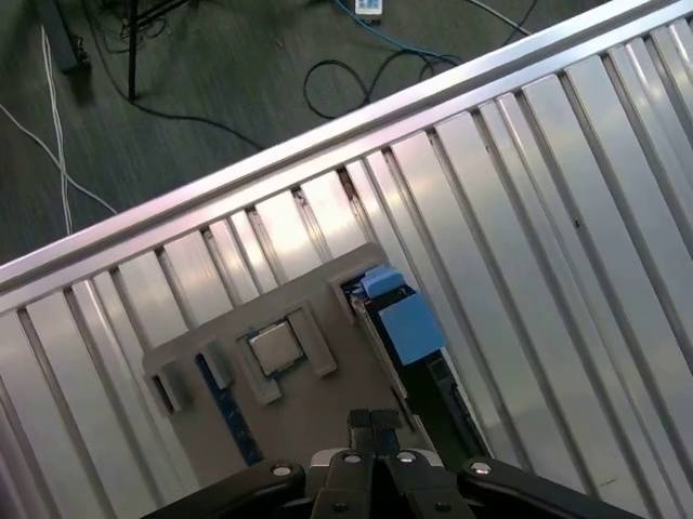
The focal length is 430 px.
| the spot at x=563, y=229 depth estimate | 35.1 centimeters |
| est. distance the spot at x=196, y=497 to the spot at x=246, y=152 | 118.0 centimeters |
| range the spot at x=297, y=503 to the spot at x=652, y=122 | 40.7 centimeters |
| the spot at x=196, y=497 or the spot at x=46, y=324 farther away | The spot at x=46, y=324 |
| the spot at x=246, y=152 to the spot at x=297, y=503 depth separation | 109.1 centimeters |
| the spot at x=652, y=122 depth value | 35.4 centimeters |
| estimated 3D distance, the spot at x=563, y=229 to the spot at x=479, y=119 | 11.5 centimeters |
